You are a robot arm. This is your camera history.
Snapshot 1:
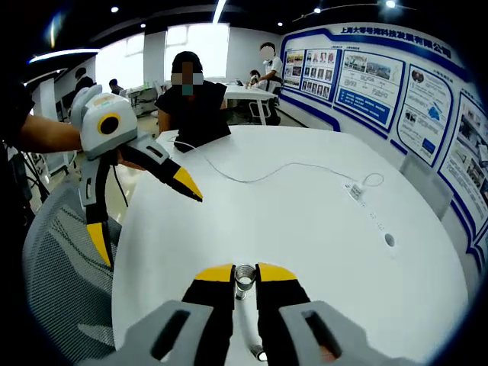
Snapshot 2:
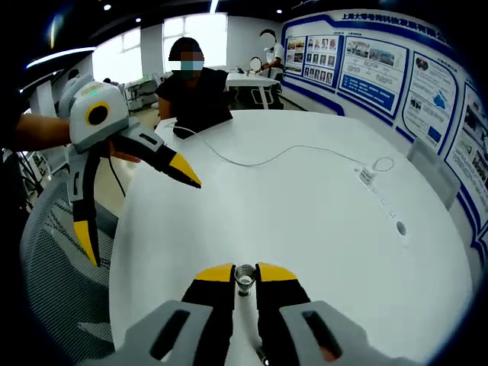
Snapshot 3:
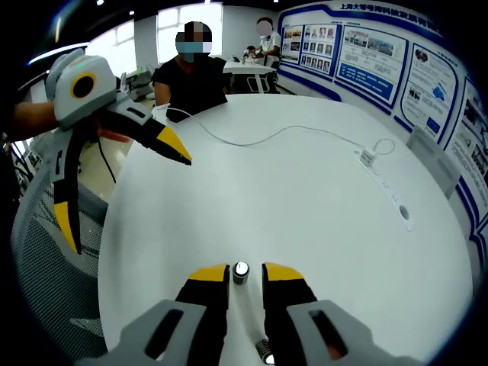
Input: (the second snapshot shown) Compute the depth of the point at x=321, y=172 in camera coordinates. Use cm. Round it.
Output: 37
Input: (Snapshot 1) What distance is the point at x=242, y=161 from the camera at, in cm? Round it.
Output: 47
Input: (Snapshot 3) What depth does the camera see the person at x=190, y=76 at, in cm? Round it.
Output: 43
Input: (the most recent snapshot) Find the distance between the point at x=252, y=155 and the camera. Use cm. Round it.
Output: 32
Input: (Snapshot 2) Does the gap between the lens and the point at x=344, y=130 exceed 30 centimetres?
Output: yep
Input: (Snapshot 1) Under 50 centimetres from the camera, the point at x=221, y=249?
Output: yep
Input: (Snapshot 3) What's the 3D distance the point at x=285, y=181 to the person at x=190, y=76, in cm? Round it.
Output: 48
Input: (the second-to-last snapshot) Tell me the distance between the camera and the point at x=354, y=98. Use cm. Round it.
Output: 176
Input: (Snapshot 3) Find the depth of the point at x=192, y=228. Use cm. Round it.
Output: 21
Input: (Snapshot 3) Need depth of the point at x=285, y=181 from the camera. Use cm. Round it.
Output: 28
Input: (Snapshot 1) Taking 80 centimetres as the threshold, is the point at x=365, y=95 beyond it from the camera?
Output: yep
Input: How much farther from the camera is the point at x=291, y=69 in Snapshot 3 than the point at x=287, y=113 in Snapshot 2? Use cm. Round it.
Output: 233
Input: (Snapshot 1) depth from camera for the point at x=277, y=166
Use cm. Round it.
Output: 47
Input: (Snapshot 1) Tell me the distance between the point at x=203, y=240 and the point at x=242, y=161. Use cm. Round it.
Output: 28
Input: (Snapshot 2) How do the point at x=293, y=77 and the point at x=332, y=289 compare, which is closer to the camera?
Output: point at x=332, y=289
